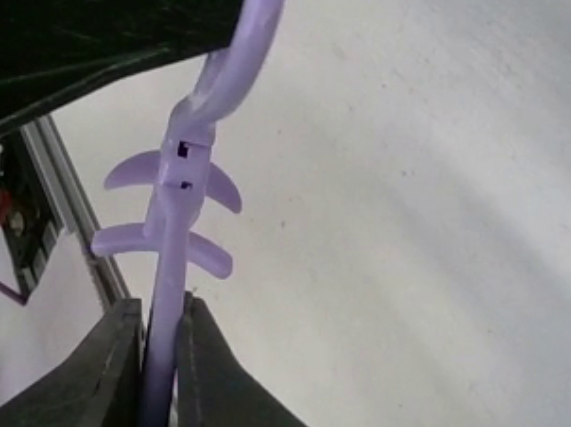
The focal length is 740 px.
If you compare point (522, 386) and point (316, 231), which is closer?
point (522, 386)

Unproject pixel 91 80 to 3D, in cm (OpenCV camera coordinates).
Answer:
(-3.5, -2.4, 12.9)

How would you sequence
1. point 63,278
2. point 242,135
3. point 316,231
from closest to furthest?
1. point 316,231
2. point 242,135
3. point 63,278

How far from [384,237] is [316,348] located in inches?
2.44

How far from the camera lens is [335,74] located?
1.023 feet

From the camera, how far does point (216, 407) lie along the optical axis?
0.087m

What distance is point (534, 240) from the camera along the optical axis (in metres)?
0.243

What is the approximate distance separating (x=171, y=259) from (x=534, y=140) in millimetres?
150

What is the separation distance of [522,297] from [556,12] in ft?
0.292

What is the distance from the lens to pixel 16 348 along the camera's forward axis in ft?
2.013

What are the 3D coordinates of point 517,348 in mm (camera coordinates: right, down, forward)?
(74, 44, 248)

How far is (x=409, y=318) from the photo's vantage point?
0.925 feet

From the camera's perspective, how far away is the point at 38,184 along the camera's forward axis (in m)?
0.557

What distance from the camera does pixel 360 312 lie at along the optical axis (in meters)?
0.301

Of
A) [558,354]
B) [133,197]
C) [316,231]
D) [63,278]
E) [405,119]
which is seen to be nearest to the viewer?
[558,354]

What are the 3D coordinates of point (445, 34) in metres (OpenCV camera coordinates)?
(0.055, -0.063, 0.269)

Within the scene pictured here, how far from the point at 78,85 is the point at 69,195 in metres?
0.411

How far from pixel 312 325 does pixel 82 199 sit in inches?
9.65

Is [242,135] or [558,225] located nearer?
[558,225]

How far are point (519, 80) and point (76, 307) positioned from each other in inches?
14.20

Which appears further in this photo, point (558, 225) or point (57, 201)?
point (57, 201)

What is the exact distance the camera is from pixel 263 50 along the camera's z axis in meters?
0.117

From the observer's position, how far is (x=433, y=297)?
27.3cm
